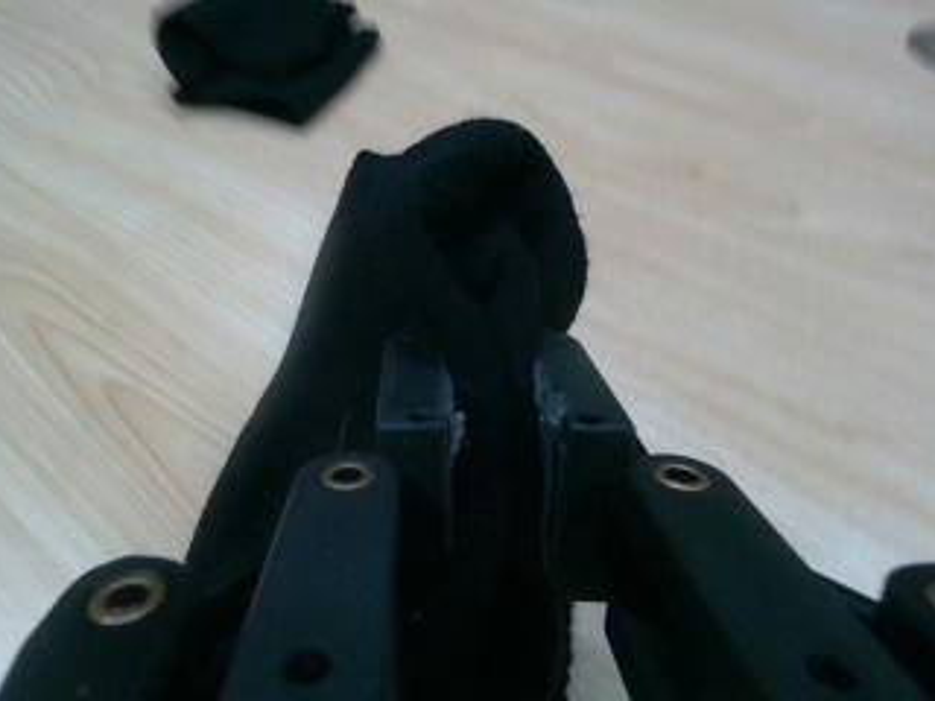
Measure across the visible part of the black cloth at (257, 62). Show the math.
Actual size ≈ 9.7 cm
Opposite edges: (165, 62), (360, 62)
Apparent size = 360 − 165 = 195 px
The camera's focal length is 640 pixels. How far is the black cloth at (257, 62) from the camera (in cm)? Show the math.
Distance from the camera = focal length × actual size / apparent size = 640 × 9.7 / 195 = 31.8 cm
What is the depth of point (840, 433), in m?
0.194
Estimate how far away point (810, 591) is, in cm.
5.4
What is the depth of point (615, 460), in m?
0.075
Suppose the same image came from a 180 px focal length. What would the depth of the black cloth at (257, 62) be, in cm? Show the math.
Distance from the camera = focal length × actual size / apparent size = 180 × 9.7 / 195 = 9.0 cm
